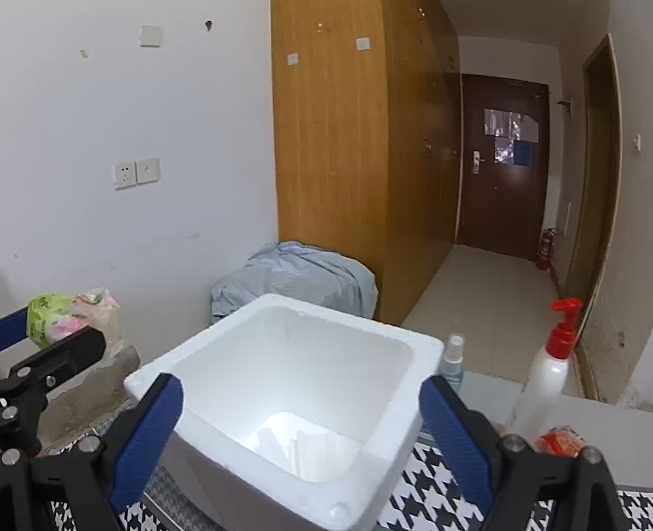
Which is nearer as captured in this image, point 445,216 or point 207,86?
point 207,86

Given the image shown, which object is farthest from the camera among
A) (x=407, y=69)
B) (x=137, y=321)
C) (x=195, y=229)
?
(x=407, y=69)

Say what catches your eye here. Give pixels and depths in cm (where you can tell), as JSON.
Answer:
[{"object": "small spray bottle", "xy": [453, 362], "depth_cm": 30.0}, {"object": "red snack packet", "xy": [559, 442]}, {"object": "flat white pack", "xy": [300, 444], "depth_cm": 29.1}, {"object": "red-pump lotion bottle", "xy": [548, 382], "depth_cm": 21.9}, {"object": "houndstooth cloth", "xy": [445, 501], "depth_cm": 23.5}]

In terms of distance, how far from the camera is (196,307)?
4.145 feet

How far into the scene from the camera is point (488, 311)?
6.874ft

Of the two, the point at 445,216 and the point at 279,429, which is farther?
the point at 445,216

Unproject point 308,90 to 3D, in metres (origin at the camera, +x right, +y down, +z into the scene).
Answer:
(-0.066, -0.813, 1.307)

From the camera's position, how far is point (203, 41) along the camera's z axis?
982mm

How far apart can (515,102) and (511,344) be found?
269.6 centimetres

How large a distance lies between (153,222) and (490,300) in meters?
2.32

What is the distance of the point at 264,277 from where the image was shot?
1.34 metres

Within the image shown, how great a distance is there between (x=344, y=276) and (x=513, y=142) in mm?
2938

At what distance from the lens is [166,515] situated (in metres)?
0.21

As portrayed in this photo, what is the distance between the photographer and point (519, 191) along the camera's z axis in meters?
3.04

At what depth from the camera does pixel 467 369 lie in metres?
1.52

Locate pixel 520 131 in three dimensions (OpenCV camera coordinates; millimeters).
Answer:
(2176, -1510, 2809)

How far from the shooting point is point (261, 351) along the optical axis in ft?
0.95

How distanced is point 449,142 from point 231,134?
80.13 inches
